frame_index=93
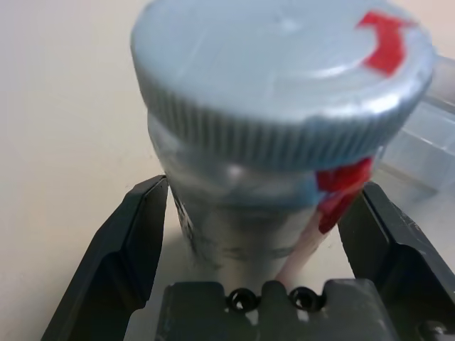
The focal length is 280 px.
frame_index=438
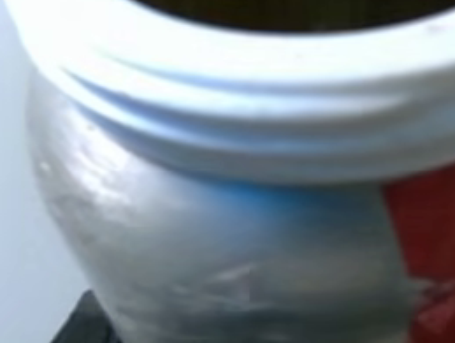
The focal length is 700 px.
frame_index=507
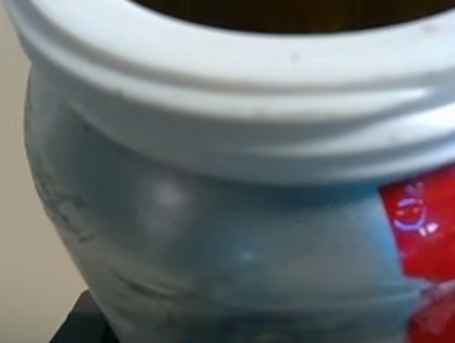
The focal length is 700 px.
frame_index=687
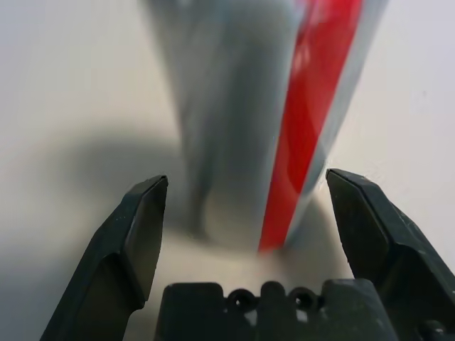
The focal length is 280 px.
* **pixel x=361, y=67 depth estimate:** 18.3 cm
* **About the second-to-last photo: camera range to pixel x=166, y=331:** 6.5 cm
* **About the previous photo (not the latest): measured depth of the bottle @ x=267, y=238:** 5.6 cm
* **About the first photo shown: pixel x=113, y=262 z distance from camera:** 7.6 cm
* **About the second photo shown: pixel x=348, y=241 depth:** 5.7 cm
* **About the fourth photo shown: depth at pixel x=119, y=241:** 7.6 cm
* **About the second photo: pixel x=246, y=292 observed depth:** 5.9 cm
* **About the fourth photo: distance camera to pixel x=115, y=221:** 8.3 cm
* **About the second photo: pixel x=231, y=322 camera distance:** 6.1 cm
